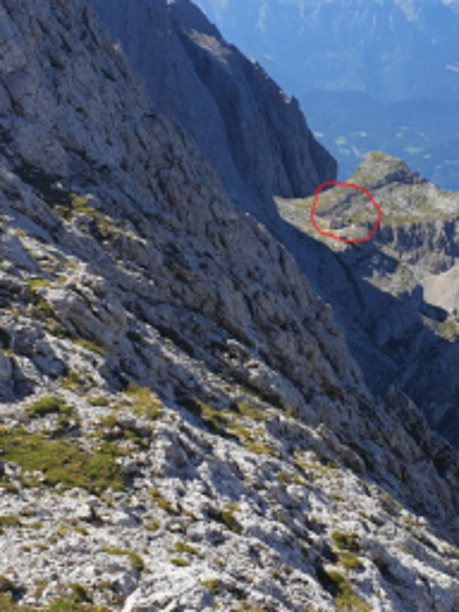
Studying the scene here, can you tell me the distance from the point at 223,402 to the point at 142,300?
15.0 metres

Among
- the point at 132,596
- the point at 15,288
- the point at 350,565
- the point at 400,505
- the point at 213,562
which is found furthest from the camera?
the point at 400,505

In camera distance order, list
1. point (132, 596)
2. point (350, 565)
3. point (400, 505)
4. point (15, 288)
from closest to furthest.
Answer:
1. point (132, 596)
2. point (350, 565)
3. point (15, 288)
4. point (400, 505)

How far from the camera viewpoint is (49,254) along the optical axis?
62.3 meters

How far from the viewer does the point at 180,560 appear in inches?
1397

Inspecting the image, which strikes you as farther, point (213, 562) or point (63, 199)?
point (63, 199)

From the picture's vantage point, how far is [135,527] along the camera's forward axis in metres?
37.1

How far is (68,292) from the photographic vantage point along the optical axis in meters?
54.9

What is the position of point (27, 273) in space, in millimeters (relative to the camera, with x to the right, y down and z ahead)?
(-14726, -2540, 57023)

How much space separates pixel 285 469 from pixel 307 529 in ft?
25.3

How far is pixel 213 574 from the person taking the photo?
35.1m

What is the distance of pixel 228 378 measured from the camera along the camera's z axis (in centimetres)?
6895

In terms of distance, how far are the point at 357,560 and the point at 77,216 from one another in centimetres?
4466

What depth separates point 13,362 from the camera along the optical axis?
149 feet

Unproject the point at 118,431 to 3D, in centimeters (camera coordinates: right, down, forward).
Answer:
(-609, 697, 4359)

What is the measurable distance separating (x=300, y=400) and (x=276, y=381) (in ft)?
11.0

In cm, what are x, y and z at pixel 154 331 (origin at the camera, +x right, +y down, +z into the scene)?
(-621, 201, 6504)

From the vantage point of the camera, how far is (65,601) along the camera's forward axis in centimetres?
3005

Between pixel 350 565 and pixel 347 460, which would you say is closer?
pixel 350 565

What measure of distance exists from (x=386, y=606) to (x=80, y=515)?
58.5 feet

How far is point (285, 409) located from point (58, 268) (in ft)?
81.1

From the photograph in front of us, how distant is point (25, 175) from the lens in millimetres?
78532

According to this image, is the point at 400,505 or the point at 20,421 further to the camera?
the point at 400,505
